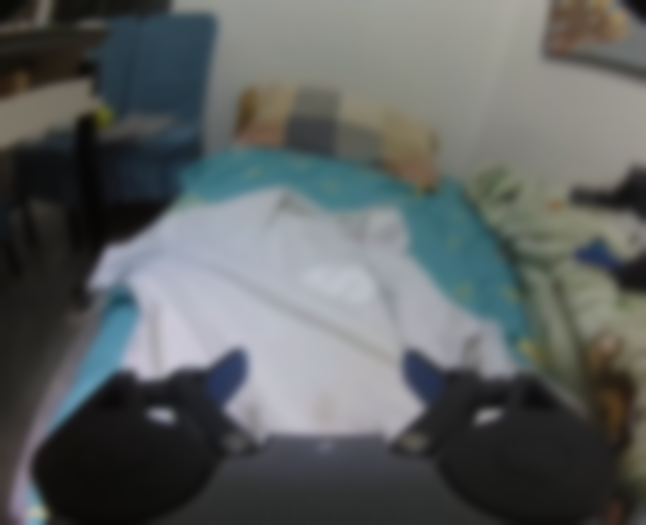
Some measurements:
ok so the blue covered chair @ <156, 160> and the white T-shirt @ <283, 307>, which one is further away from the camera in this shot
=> the blue covered chair
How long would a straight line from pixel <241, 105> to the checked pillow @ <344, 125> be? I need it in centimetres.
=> 42.5 cm
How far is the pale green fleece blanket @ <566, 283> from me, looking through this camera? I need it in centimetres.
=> 38.6 cm
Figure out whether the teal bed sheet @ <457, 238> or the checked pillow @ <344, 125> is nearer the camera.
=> the teal bed sheet
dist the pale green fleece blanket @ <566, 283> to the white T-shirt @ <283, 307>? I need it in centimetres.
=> 45.2 cm
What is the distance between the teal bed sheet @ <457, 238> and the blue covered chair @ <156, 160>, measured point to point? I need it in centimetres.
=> 92.2 cm
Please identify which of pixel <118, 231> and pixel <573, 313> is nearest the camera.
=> pixel <573, 313>
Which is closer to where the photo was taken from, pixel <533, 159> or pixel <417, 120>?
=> pixel <533, 159>
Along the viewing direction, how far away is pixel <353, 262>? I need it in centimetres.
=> 42.7 cm
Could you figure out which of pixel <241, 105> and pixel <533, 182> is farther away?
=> pixel <241, 105>
